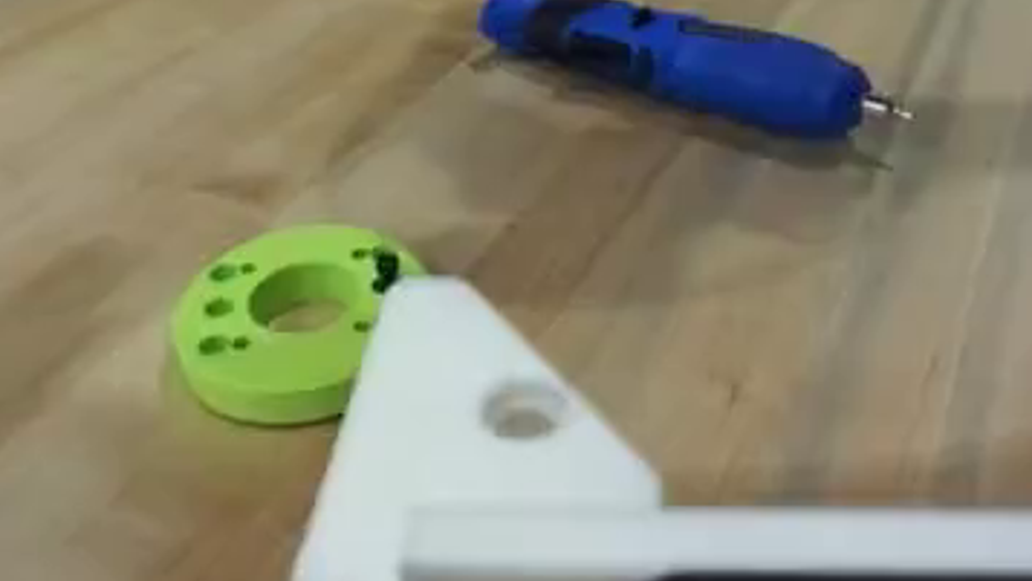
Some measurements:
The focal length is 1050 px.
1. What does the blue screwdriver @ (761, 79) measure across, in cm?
Something like 4.2 cm.
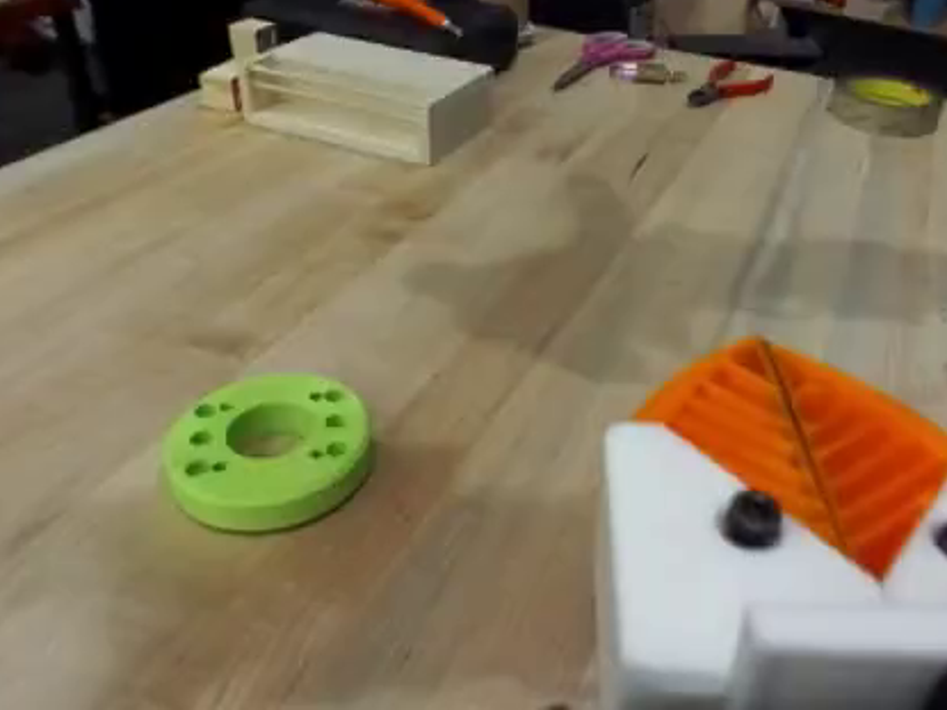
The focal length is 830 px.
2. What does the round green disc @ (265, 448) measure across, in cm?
Something like 8.4 cm.
